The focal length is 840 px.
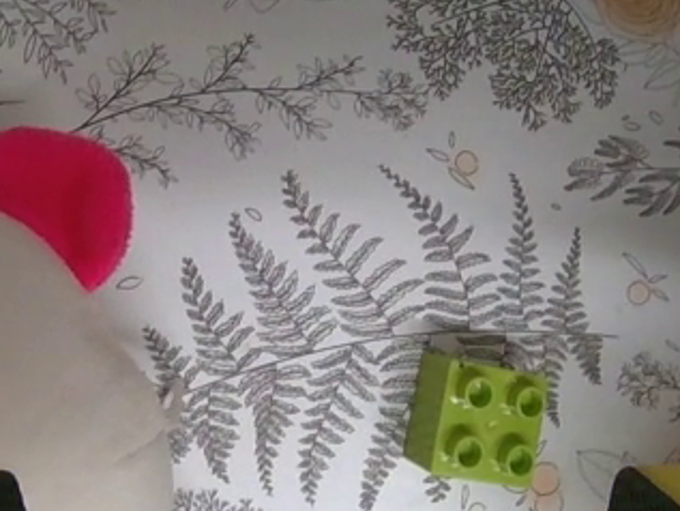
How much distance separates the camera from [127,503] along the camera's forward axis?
0.502ft

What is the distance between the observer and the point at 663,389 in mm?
279

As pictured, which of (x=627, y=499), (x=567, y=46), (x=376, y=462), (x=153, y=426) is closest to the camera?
(x=627, y=499)

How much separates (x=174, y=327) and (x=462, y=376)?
79 mm

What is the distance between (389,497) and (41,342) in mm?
130

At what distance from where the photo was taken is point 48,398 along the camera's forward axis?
0.146 meters

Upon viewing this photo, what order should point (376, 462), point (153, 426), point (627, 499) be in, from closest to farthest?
point (627, 499) < point (153, 426) < point (376, 462)

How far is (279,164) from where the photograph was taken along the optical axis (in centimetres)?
23.6

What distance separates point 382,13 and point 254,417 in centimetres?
12.3

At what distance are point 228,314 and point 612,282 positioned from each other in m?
0.125

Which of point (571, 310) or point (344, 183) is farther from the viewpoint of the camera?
point (571, 310)

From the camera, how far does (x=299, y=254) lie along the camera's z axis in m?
0.238

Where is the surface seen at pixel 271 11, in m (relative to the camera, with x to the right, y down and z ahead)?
(-0.020, -0.070, 0.235)

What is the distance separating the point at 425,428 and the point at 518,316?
0.158 feet

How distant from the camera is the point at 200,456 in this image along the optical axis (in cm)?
22.9

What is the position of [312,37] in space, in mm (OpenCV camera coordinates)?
(-8, -63, 239)

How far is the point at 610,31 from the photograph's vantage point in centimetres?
27.2

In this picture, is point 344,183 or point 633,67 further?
point 633,67

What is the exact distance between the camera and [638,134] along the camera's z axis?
27.6 cm

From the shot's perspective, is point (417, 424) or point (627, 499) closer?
point (627, 499)

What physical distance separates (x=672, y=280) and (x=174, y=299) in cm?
16.3

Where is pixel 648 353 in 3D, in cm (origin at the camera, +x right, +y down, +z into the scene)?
(10.0, 3.1, 27.7)

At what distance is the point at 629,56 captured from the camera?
0.275 metres
